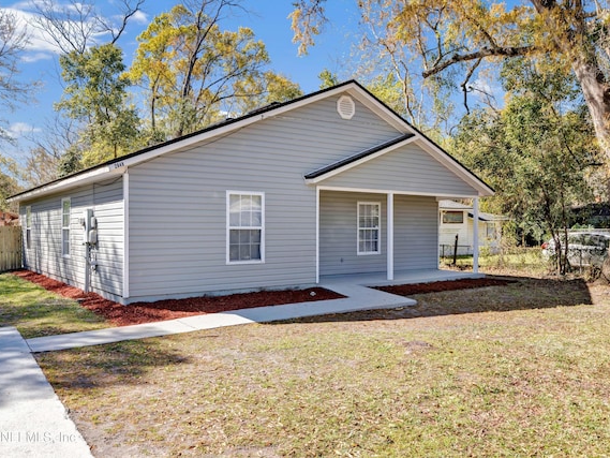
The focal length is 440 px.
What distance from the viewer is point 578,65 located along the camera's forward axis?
39.8 ft

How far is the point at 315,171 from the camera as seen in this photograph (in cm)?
1146

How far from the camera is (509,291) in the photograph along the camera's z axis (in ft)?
39.9

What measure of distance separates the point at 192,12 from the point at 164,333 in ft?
81.9

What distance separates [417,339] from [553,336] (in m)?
2.26

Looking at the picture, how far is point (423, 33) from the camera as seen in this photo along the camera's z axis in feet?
51.6

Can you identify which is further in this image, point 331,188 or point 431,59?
point 431,59

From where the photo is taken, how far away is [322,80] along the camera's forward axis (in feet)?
105

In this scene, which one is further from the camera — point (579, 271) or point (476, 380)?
point (579, 271)

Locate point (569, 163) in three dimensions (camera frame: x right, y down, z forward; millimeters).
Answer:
(8440, -2085, 14182)

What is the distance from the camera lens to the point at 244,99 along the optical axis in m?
29.9

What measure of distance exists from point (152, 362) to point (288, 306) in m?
4.06

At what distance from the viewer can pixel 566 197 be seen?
15.0m

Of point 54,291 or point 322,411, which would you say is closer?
point 322,411

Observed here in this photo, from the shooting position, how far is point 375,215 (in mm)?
14153

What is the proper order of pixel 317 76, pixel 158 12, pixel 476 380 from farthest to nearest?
pixel 317 76 > pixel 158 12 > pixel 476 380

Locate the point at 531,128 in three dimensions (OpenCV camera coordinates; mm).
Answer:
(7409, -3302, 14564)

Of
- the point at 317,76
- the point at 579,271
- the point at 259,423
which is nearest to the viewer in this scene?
the point at 259,423

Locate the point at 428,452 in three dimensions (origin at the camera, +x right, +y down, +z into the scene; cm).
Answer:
(92, 167, 332)

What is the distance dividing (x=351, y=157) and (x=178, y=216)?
5116 millimetres

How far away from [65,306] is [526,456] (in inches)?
359

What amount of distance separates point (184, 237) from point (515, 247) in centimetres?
1476

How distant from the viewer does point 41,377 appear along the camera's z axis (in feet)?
16.2
